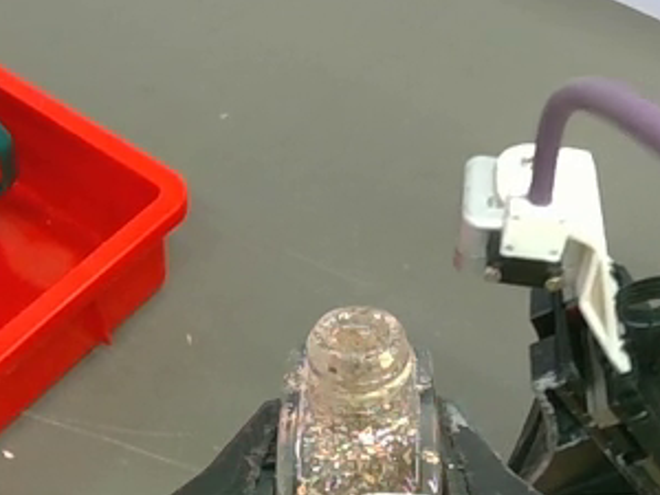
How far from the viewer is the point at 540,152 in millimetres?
244

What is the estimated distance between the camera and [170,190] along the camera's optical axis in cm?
45.5

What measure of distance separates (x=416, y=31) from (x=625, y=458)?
0.46m

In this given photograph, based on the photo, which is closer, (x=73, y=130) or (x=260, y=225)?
(x=73, y=130)

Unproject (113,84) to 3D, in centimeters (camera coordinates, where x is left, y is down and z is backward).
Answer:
(15.5, -11.6, -63.2)

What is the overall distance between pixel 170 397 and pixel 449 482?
379 mm

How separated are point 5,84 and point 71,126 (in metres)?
0.06

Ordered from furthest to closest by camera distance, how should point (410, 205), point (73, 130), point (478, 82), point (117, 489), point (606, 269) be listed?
point (478, 82)
point (410, 205)
point (73, 130)
point (117, 489)
point (606, 269)

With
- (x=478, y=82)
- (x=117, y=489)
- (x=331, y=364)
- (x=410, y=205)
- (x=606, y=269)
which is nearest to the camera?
(x=331, y=364)

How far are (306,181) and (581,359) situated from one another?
31.3 centimetres

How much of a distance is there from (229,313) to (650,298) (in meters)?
0.26

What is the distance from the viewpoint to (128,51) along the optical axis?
0.66m

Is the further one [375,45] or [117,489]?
[375,45]

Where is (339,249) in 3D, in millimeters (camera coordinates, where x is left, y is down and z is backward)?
(-6, 2, -540)

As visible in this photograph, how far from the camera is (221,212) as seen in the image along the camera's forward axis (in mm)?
556

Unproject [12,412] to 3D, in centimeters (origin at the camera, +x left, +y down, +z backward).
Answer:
(16.6, 8.6, -44.7)

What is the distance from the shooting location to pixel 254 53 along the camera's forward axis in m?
0.66

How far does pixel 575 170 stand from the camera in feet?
0.93

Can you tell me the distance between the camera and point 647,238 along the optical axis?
562 mm

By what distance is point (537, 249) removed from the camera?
26.1 cm

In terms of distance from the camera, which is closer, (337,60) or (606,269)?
(606,269)

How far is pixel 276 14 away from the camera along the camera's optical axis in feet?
2.29
